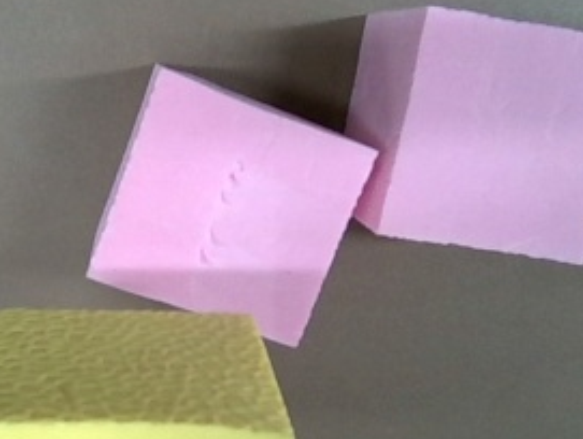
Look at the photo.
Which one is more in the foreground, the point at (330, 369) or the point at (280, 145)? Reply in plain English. The point at (280, 145) is closer.
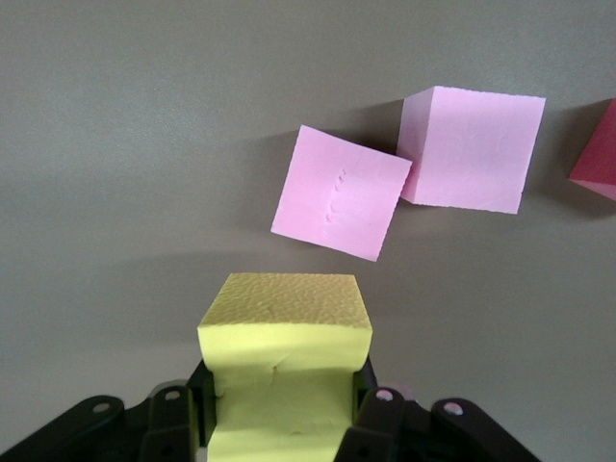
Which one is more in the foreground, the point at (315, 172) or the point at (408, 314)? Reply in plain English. The point at (315, 172) is closer.
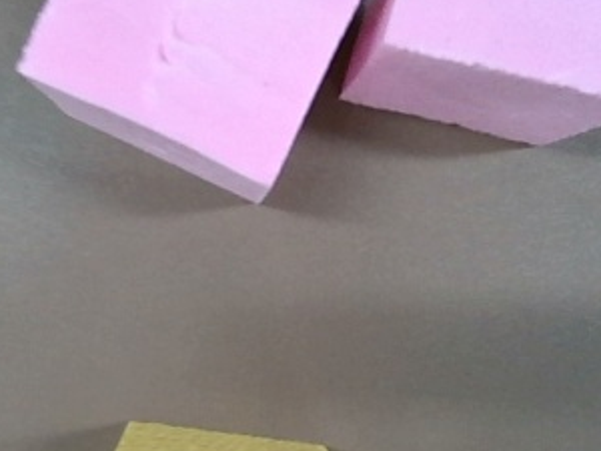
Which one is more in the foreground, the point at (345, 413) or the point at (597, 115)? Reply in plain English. The point at (597, 115) is closer.
